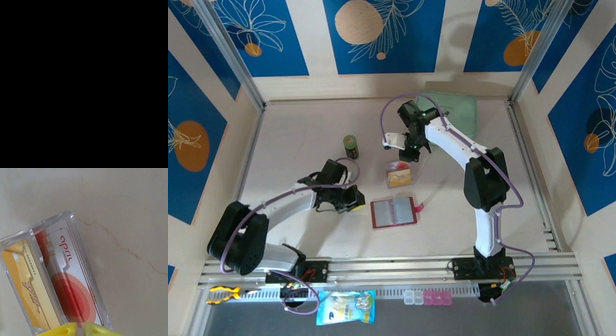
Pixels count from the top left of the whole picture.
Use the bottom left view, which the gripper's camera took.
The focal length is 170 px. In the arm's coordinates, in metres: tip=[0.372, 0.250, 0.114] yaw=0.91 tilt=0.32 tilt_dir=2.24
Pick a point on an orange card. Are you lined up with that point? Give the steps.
Orange card: pixel (33, 296)
Where the gripper would land: (76, 302)
Offset right in the image ≈ -0.038 m
Offset up in the image ≈ -0.002 m
Image right, in the arm's axes = (cos(yaw), sin(yaw)) = (cos(0.91), sin(0.91)) = (0.614, 0.790)
Image up, in the arm's axes = (-sin(yaw), cos(yaw)) = (-0.790, 0.614)
Move = offset right · image right + offset up · image up = -0.038 · (0.614, 0.790) + (-0.002) · (-0.790, 0.614) = (-0.022, -0.031) m
Goal = tip + move = (0.372, 0.250) + (-0.022, -0.031) = (0.350, 0.219) m
Distance to move = √((-0.022)² + (-0.031)²) = 0.038 m
Lined up (within 0.02 m)? 0.038 ≥ 0.02, so no
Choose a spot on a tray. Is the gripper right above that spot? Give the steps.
Tray: pixel (13, 240)
Where the gripper would land: (76, 302)
Offset right in the image ≈ -0.051 m
Offset up in the image ≈ 0.049 m
Image right, in the arm's axes = (cos(yaw), sin(yaw)) = (cos(0.91), sin(0.91)) = (0.614, 0.790)
Image up, in the arm's axes = (-sin(yaw), cos(yaw)) = (-0.790, 0.614)
Move = offset right · image right + offset up · image up = -0.051 · (0.614, 0.790) + 0.049 · (-0.790, 0.614) = (-0.070, -0.010) m
Goal = tip + move = (0.372, 0.250) + (-0.070, -0.010) = (0.302, 0.240) m
Distance to move = √((-0.070)² + (-0.010)²) = 0.071 m
Lined up (within 0.02 m)? 0.071 ≥ 0.02, so no
